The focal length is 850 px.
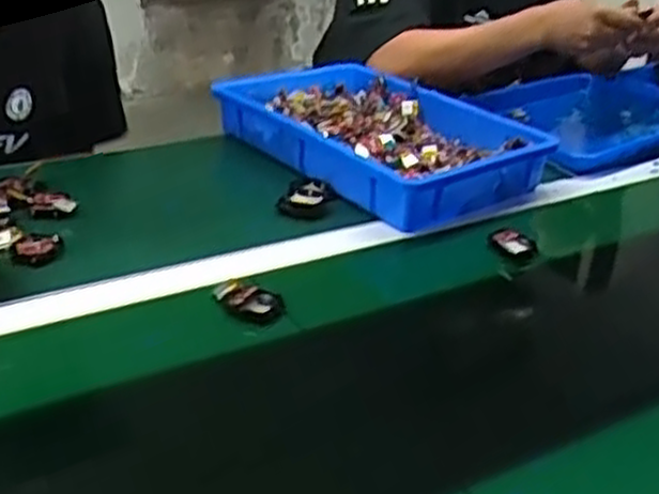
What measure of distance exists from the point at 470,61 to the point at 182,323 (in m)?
0.67

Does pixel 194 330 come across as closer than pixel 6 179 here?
Yes

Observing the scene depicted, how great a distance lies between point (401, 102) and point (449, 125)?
84mm

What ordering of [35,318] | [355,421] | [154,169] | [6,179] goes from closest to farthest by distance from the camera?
[35,318]
[6,179]
[154,169]
[355,421]

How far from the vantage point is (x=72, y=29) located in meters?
1.01

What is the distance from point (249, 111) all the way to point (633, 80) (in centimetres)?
67.6

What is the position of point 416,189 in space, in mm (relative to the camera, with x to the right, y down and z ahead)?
(86, -57, 845)

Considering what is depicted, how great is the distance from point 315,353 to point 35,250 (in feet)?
2.09

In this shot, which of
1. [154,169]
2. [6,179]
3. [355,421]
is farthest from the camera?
[355,421]

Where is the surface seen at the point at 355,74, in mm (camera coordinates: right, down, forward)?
(36, -237, 1171)

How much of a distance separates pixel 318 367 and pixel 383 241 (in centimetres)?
49.9

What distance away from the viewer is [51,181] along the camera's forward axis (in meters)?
0.97

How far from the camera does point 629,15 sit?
1.10 m

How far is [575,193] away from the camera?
39.83 inches

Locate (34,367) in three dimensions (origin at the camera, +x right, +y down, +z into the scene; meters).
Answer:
(-0.234, 0.096, 0.683)

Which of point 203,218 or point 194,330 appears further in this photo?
point 203,218

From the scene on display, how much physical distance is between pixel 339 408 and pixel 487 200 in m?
0.54

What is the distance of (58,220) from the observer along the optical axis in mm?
842

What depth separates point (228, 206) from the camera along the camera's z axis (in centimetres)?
89.7

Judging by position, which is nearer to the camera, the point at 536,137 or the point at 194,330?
the point at 194,330

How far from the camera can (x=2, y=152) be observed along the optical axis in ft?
3.35

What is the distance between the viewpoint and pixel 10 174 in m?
0.92

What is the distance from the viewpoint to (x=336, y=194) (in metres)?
0.94
